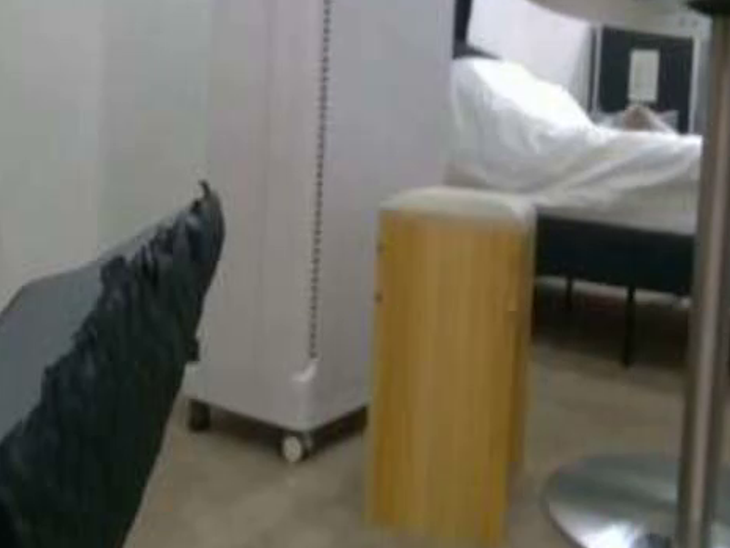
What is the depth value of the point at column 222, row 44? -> about 1505mm
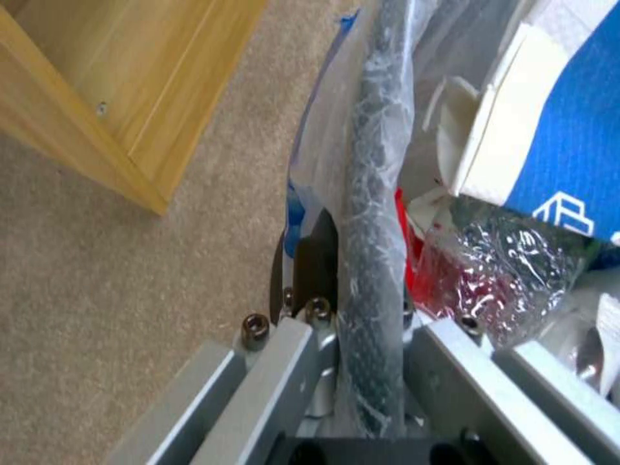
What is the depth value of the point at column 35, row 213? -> about 458mm
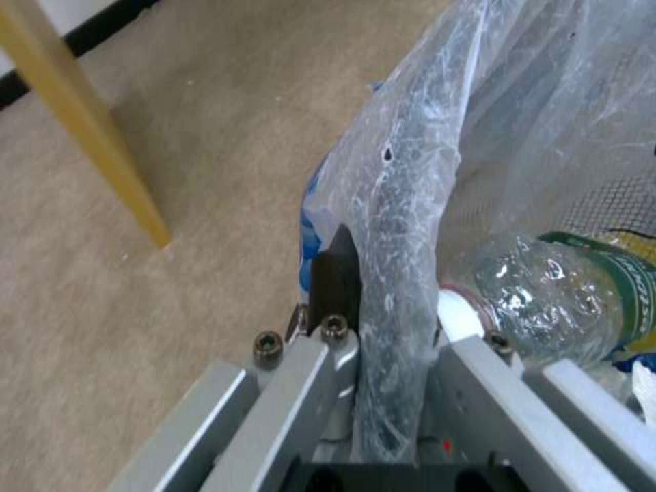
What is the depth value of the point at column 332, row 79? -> about 716mm
